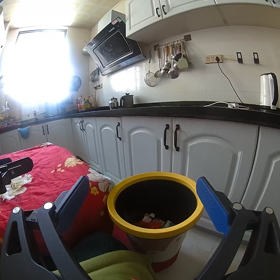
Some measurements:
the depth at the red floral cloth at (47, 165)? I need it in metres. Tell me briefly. The red floral cloth at (47, 165) lies at roughly 0.418 m from the camera.
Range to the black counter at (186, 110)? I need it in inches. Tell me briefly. The camera is separated from the black counter at (186, 110) by 20.5 in.
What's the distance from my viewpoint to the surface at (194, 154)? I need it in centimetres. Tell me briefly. In this image, the depth of the surface at (194, 154) is roughly 55.7 cm.
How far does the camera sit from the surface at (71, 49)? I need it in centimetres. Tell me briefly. The z-distance from the camera to the surface at (71, 49) is 191.2 cm.
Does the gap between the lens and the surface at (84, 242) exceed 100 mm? yes
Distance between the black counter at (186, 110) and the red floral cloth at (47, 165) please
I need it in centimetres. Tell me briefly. The black counter at (186, 110) and the red floral cloth at (47, 165) are 61.4 cm apart.
